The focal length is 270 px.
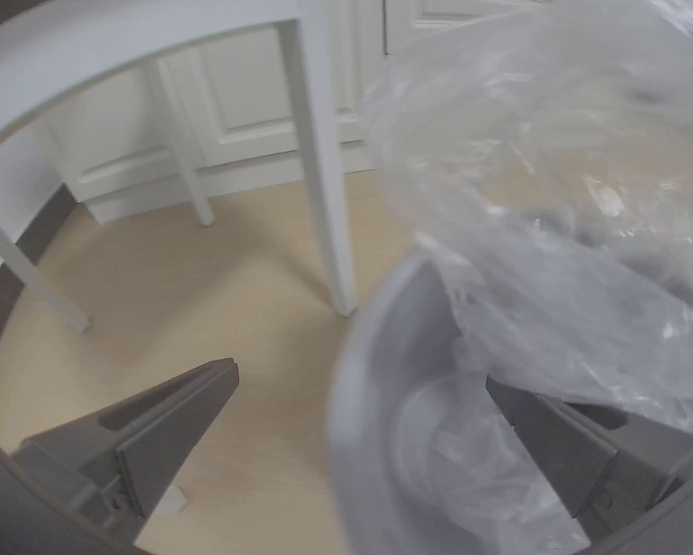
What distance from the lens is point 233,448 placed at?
29.4 centimetres

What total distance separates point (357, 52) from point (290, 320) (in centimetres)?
47.2

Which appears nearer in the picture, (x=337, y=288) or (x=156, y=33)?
(x=156, y=33)

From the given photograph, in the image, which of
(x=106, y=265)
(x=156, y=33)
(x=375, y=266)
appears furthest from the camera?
(x=106, y=265)

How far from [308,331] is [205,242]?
29.7 cm

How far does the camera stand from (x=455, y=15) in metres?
0.338

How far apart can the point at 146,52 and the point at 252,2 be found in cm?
6.3

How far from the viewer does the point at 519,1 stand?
0.993 feet

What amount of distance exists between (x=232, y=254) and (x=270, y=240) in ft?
0.244

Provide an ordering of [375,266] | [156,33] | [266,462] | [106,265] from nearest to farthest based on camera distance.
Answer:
1. [156,33]
2. [266,462]
3. [375,266]
4. [106,265]

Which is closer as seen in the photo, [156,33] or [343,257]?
[156,33]

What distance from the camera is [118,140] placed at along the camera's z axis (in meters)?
0.437

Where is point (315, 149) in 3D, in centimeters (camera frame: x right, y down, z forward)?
(-2.4, -9.5, 19.0)

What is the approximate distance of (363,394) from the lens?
10.3 centimetres

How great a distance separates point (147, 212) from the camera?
1.959 feet

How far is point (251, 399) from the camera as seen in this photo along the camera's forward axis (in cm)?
33.0

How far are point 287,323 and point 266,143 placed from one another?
1.211 ft

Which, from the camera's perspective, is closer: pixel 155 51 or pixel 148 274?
pixel 155 51

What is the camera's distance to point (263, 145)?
20.30 inches

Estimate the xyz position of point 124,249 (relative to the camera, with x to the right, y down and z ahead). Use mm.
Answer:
(-503, -45, 521)

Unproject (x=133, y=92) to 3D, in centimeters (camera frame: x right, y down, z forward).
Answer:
(-41.7, -33.1, 37.0)

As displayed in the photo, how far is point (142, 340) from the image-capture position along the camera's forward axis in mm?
386

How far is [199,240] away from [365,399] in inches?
20.72
